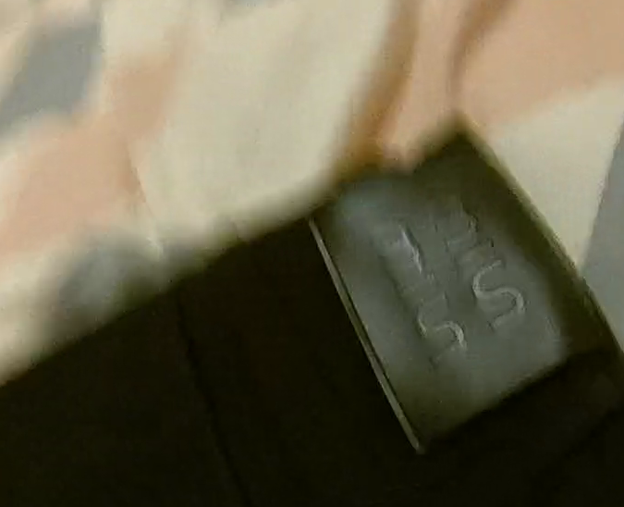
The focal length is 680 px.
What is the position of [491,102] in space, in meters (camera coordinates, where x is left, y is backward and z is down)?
(-0.064, -0.244, -0.057)

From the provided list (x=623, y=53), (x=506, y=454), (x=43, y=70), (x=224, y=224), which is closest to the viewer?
(x=506, y=454)

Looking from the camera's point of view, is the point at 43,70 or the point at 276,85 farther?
the point at 43,70

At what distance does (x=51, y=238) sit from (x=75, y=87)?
0.456 ft

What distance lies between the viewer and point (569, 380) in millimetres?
169

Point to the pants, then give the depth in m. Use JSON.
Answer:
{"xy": [300, 421], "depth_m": 0.186}

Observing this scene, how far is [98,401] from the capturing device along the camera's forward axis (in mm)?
212

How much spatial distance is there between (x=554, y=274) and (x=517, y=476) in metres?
0.059

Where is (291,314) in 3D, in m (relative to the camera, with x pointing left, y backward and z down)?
(0.006, -0.208, 0.018)

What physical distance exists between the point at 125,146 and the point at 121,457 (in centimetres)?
19.2

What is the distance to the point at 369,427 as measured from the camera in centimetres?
18.0

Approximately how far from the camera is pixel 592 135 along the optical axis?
8.22 inches

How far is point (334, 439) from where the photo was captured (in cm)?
18.0

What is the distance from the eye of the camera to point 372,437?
0.583 feet

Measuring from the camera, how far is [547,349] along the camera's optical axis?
6.90 inches

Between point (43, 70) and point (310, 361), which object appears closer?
point (310, 361)

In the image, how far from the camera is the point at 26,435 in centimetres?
21.5

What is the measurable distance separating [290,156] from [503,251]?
11.4cm
